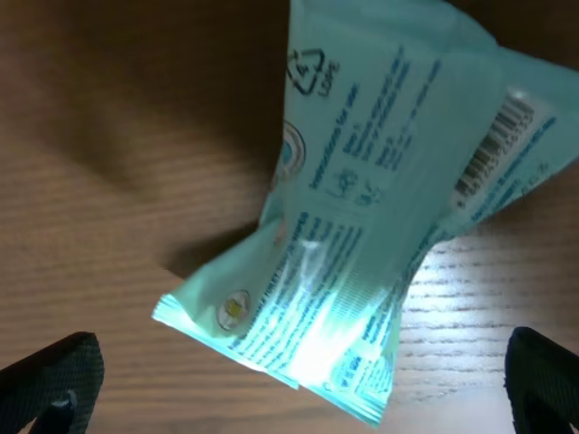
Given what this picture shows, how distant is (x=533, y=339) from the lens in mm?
88

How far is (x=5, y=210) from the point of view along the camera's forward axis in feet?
0.49

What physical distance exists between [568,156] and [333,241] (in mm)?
56

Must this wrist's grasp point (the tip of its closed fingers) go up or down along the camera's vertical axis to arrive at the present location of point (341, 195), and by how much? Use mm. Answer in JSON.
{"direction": "up", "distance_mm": 39}

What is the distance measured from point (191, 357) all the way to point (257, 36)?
12.6cm

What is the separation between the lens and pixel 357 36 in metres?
0.08

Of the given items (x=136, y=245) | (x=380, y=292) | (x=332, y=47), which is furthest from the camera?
(x=136, y=245)

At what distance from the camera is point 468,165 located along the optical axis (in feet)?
0.29

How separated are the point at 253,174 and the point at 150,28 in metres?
0.05

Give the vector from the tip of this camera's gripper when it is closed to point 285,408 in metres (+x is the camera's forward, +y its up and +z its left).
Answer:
(0.073, -0.049, 0.000)

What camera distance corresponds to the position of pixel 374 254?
0.10m

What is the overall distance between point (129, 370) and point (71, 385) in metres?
0.10

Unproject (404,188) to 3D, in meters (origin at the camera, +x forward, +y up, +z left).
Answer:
(0.089, 0.006, -0.026)

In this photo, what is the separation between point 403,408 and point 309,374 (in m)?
0.07

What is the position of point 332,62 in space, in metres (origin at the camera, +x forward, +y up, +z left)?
(0.080, 0.032, -0.009)

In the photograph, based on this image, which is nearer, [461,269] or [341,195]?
[341,195]

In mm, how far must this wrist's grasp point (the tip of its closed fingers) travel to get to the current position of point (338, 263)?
26

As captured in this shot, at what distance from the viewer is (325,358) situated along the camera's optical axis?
114mm

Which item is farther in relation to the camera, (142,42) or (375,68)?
(142,42)

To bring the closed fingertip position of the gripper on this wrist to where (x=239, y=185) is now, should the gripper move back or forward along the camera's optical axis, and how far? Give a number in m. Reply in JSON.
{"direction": "forward", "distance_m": 0.036}

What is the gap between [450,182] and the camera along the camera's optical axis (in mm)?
90

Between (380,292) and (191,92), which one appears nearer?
(380,292)

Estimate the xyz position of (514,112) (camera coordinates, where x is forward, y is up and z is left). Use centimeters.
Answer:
(8.5, 2.3, -4.9)

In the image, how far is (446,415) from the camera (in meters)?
0.16

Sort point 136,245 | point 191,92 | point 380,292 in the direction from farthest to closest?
point 136,245
point 191,92
point 380,292

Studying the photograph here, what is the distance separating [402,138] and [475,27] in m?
0.03

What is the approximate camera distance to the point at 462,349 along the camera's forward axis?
145 mm
